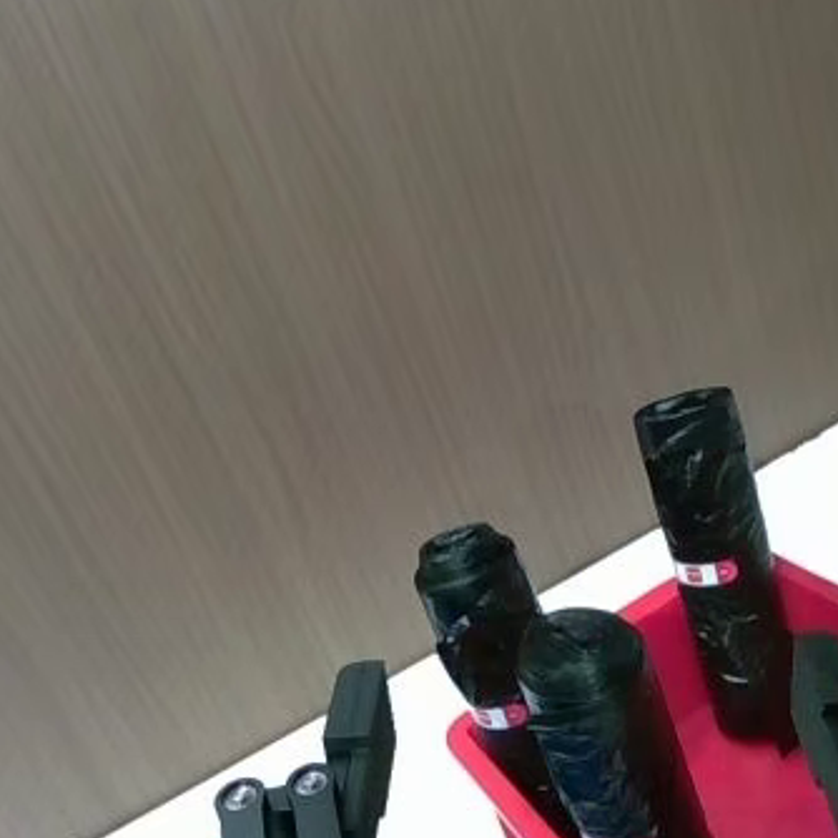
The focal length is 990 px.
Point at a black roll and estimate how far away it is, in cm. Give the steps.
Position in the image: (688, 432)
Endpoints: (680, 584), (770, 560)
Apparent span = sqrt((770 - 680)**2 + (584 - 560)**2) = 93 px
Real span ~ 4.2 cm
Distance from the camera = focal length * real span / apparent span = 990 * 4.2 / 93 = 44.7 cm
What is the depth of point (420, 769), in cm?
52.4
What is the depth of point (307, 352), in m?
0.55
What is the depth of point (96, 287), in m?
0.49
